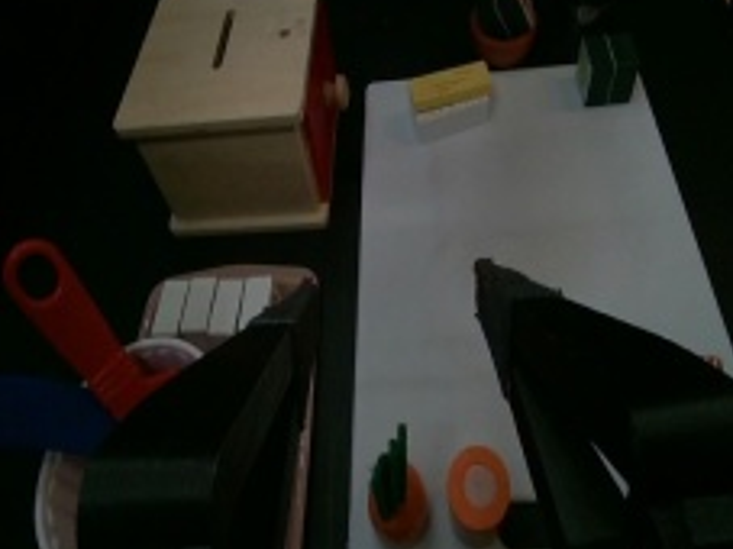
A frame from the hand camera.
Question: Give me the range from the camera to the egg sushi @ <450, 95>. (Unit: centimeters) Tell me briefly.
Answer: In camera coordinates, the egg sushi @ <450, 95> has a depth of 40.3 cm.

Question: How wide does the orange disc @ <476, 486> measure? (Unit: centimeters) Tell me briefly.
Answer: The true width of the orange disc @ <476, 486> is 3.2 cm.

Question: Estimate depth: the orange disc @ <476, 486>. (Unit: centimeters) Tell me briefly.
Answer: The orange disc @ <476, 486> lies at roughly 27.0 cm from the camera.

